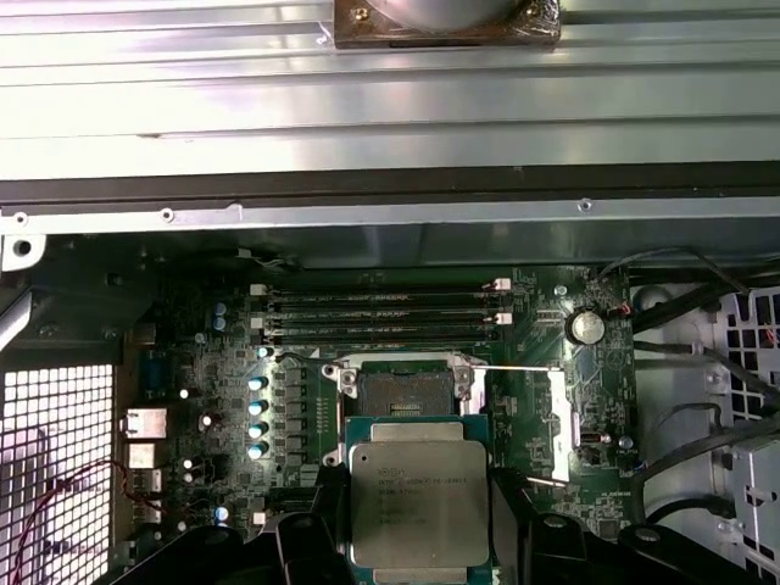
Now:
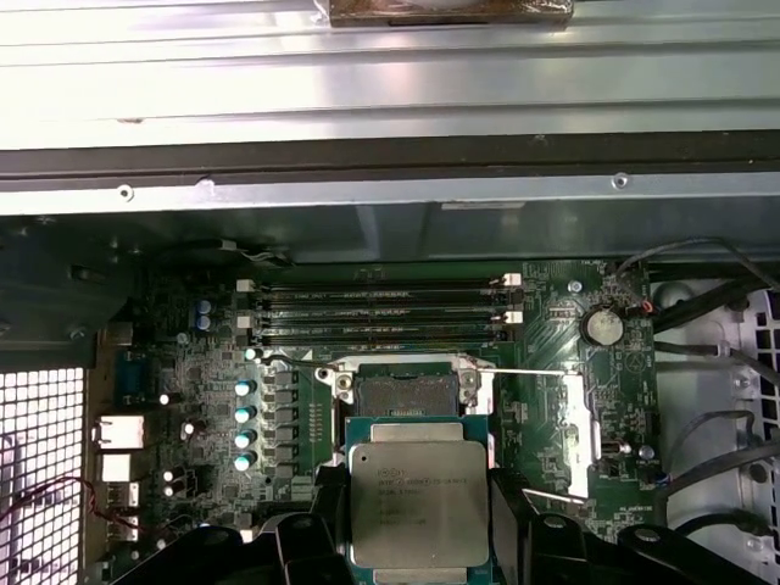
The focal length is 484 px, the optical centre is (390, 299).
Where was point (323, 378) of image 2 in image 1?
[329, 374]
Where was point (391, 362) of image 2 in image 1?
[392, 360]
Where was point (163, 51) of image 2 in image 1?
[180, 71]
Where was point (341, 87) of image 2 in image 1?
[346, 105]
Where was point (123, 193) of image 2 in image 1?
[165, 215]
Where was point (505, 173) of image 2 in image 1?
[487, 199]
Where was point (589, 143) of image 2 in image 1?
[558, 173]
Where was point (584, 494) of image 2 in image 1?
[565, 478]
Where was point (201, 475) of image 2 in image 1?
[218, 464]
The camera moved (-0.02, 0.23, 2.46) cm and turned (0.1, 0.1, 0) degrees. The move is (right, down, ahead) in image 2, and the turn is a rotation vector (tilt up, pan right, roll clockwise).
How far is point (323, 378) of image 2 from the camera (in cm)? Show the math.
Same point in image 1: (329, 374)
Lens distortion: small
Without the rotation = (329, 374) rotated by (-0.1, -0.1, 0) degrees = (328, 375)
Disparity in x = 328 - 323 = 5 px, too small to triangulate
Depth ≈ 27.5 cm
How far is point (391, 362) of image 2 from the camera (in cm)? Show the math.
Same point in image 1: (392, 360)
Lens distortion: small
Without the rotation = (392, 360) rotated by (-0.1, -0.1, 0) degrees = (391, 361)
Disparity in y = 361 - 362 = -1 px, too small to triangulate
Depth ≈ 27.6 cm
